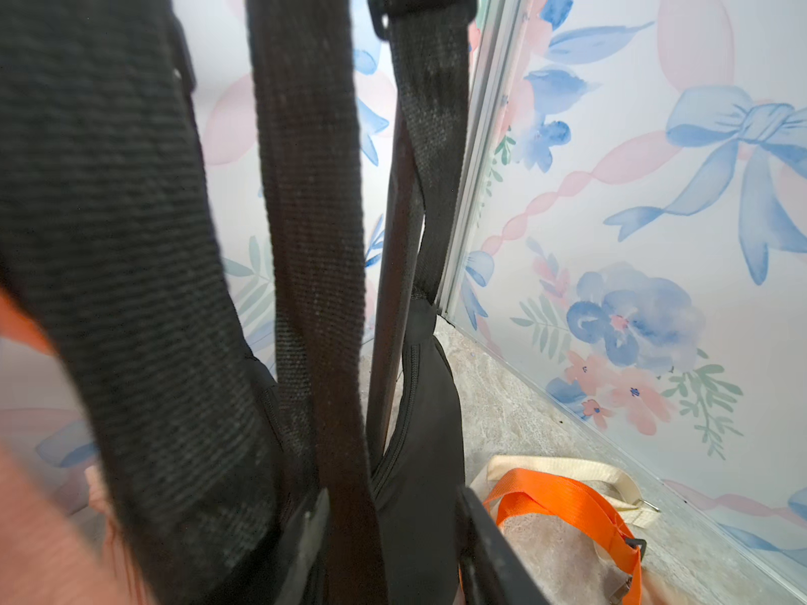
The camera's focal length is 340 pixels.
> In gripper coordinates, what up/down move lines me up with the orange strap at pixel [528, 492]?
8.9 inches down
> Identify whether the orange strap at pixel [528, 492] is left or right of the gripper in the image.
Right
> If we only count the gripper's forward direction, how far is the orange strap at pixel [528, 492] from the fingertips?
6.6 inches
